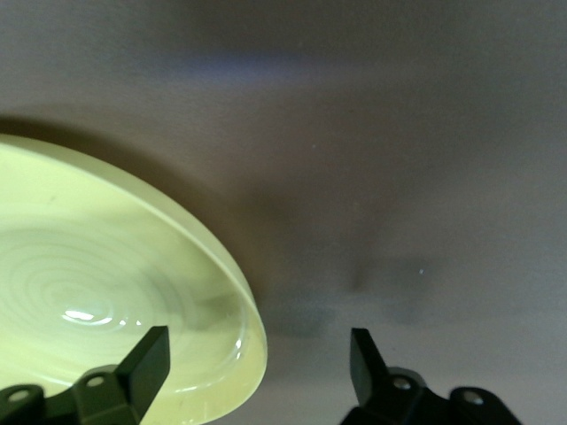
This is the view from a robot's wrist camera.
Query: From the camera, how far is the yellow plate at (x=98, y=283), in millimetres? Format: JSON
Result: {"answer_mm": 152}
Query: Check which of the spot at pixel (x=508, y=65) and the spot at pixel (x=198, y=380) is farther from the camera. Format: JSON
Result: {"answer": "spot at pixel (x=198, y=380)"}
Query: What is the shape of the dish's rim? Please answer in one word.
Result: Round
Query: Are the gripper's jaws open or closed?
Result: The gripper's jaws are open.
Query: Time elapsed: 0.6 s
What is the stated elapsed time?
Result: 0.6 seconds
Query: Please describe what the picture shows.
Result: The picture shows a shiny, pale yellow-green dish resting on a plain grey surface, with two black gripper jaws visible at the bottom edge.
